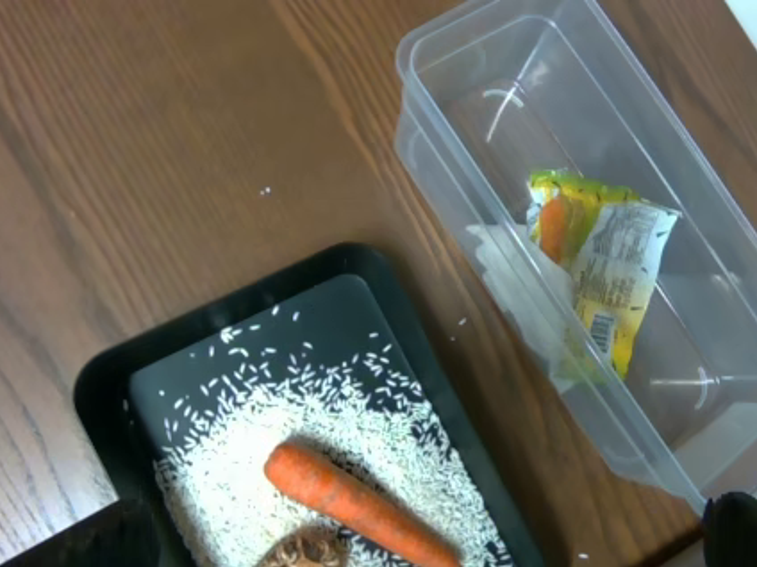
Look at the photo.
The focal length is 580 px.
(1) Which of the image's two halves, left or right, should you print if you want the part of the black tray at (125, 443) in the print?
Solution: left
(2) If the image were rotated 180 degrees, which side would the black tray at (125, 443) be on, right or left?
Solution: right
